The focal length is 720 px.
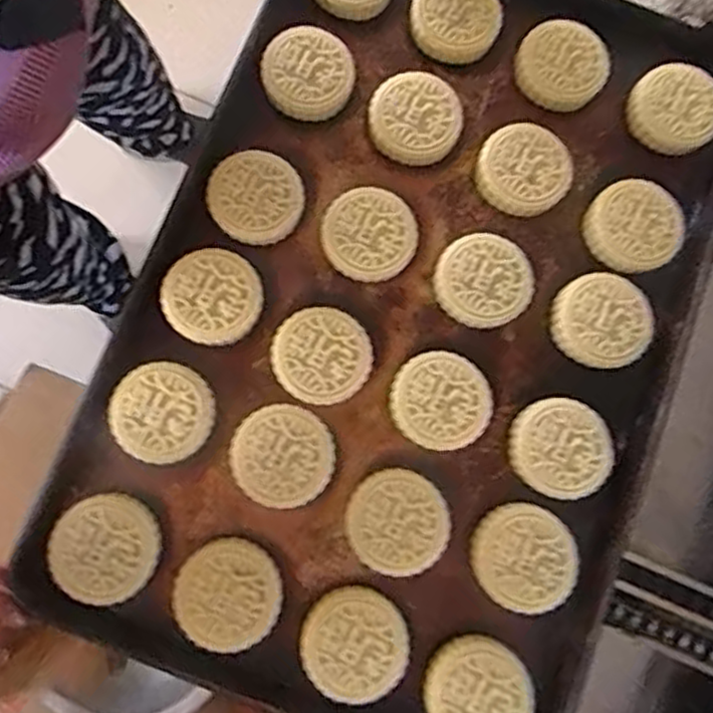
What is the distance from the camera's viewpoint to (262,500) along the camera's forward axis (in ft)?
1.707

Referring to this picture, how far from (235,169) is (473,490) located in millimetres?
303

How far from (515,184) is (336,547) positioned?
306 millimetres

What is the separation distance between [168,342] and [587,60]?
39.8 cm

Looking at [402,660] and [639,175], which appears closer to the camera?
[402,660]

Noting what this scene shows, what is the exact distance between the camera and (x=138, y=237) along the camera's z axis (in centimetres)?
133.9

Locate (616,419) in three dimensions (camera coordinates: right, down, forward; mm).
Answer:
(197, 47, 556)

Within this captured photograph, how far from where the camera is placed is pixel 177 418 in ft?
1.704

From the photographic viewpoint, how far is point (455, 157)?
57.8 centimetres

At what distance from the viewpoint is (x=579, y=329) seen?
0.542 m

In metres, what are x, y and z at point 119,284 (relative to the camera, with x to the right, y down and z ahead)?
(-0.370, -0.113, 1.115)

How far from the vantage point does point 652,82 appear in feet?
1.854

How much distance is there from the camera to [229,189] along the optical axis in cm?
53.6

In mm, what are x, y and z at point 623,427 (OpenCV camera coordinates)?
(202, 52, 555)

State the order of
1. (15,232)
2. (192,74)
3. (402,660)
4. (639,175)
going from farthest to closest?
(192,74)
(15,232)
(639,175)
(402,660)

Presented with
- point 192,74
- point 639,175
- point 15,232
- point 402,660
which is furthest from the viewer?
point 192,74

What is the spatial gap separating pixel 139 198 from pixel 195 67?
0.265m

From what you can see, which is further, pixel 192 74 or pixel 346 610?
pixel 192 74

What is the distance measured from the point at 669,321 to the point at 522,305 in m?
0.113

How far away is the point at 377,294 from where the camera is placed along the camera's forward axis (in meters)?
0.561

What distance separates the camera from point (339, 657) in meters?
0.515

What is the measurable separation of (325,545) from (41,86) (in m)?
0.433
